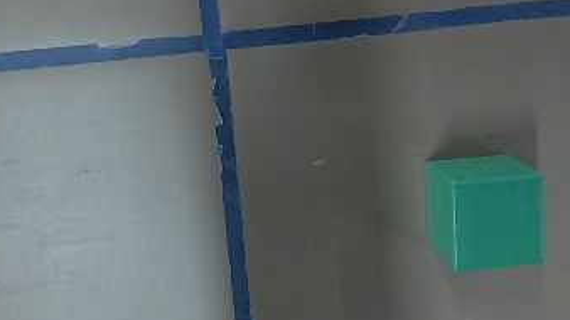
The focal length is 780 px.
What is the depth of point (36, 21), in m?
0.418
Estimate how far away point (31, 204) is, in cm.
43.6
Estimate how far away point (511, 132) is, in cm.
44.8
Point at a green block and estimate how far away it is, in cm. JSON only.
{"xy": [483, 201], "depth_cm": 40.2}
